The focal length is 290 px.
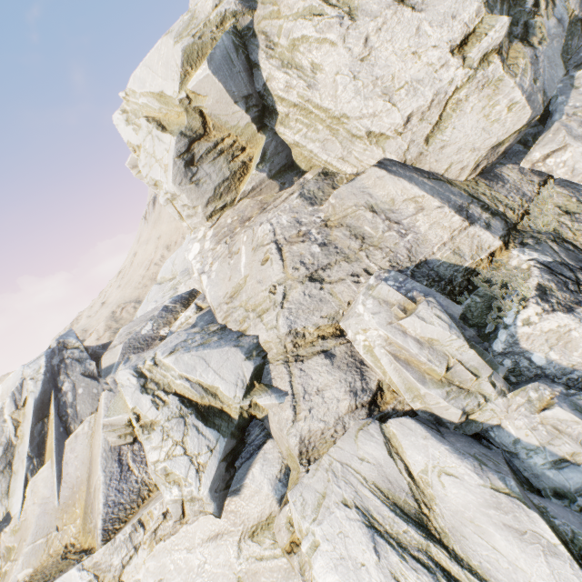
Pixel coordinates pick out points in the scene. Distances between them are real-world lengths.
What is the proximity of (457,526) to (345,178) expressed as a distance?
11503 mm

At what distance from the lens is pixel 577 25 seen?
11.1 meters

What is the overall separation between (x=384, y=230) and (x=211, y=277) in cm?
747

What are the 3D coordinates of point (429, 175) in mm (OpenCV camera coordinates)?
(5205, -4352, 10922)

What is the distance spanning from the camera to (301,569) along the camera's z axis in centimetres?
661

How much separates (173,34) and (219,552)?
61.3 feet

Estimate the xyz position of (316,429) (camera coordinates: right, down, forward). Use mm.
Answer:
(681, 3645, 7648)

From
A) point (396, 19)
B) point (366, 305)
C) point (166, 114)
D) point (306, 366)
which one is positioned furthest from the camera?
point (166, 114)

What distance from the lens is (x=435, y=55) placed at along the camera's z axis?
31.7 feet

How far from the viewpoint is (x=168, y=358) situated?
374 inches

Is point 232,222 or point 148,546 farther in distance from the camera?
point 232,222

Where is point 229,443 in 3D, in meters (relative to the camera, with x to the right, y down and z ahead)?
(-1.71, 4.24, 8.10)

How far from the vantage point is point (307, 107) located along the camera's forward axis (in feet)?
39.2

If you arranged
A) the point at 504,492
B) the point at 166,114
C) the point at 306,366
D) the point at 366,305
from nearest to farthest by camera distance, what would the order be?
the point at 504,492, the point at 366,305, the point at 306,366, the point at 166,114

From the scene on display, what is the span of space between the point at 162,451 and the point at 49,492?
18.5ft

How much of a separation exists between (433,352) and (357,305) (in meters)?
2.11

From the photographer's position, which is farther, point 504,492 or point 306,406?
point 306,406

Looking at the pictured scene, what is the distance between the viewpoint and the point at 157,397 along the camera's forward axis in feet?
29.6

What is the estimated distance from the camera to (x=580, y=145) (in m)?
9.60

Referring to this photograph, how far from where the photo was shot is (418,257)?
9469 mm

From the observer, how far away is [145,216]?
58250 mm

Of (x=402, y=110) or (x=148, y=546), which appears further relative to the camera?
(x=402, y=110)

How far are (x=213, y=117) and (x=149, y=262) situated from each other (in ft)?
113
